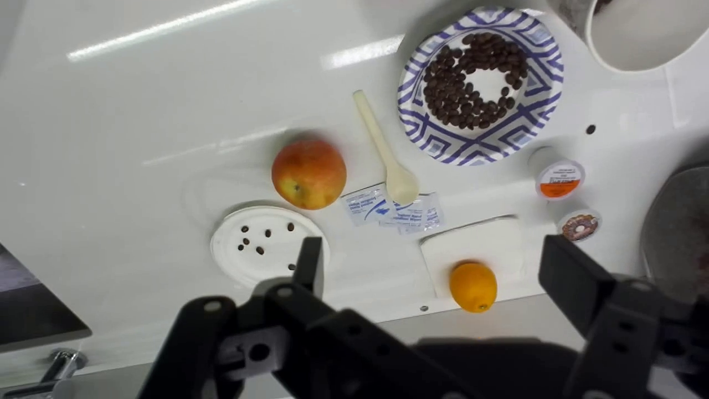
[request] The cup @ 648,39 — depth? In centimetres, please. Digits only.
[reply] 30.4
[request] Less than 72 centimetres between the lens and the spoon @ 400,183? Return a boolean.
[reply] true
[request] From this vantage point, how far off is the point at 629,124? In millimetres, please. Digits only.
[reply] 434
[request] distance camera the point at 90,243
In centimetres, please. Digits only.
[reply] 54.0
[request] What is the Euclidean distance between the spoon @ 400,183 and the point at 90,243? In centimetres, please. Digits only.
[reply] 41.8
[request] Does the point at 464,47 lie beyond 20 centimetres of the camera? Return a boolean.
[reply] true
